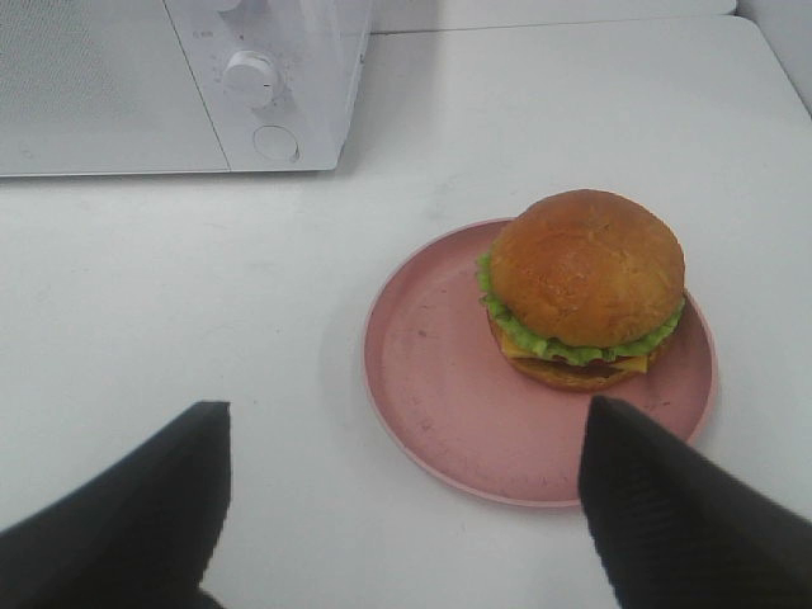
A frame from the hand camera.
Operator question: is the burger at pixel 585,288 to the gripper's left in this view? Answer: no
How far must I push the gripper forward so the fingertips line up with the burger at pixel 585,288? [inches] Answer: 7.8
